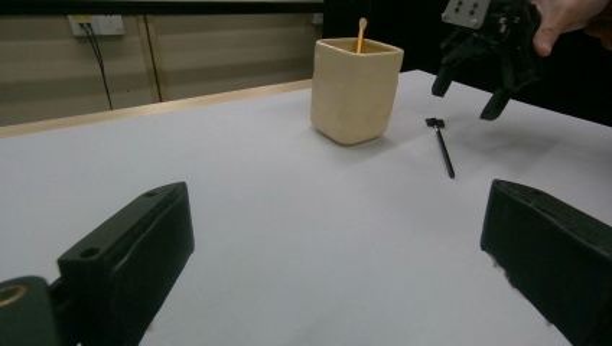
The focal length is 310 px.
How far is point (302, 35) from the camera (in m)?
1.800
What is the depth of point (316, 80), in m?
0.371
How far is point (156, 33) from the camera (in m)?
1.319
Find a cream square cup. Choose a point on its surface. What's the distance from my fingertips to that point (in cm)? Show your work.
Where the fingertips would meet: at (335, 191), depth ≈ 11.2 cm
Cream square cup: at (355, 77), depth ≈ 32.9 cm
Ahead = object depth - fingertip depth = 32.9 - 11.2 = 21.7 cm
Right of the fingertips ≈ 4.3 cm
Down from the fingertips ≈ -10.8 cm
Distance = √(ahead² + right² + down²) = √(21.7² + 4.3² + (-10.8)²) = 24.6 cm
